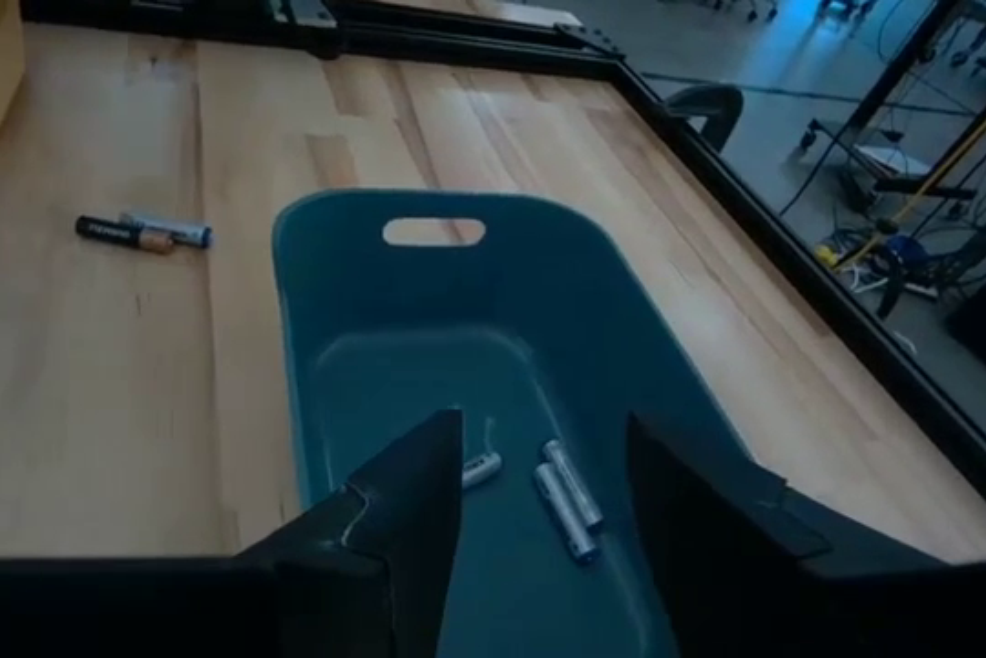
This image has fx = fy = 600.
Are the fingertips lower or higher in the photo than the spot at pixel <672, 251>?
lower
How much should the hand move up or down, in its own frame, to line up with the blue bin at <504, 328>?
down: 2.0 in
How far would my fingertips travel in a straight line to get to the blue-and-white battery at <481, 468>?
5.8 in
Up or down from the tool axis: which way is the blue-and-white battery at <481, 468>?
down
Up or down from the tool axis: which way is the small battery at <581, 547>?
down
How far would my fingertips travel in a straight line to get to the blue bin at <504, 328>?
7.9 in
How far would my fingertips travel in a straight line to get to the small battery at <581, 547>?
5.8 in
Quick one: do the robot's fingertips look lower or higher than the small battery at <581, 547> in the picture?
higher
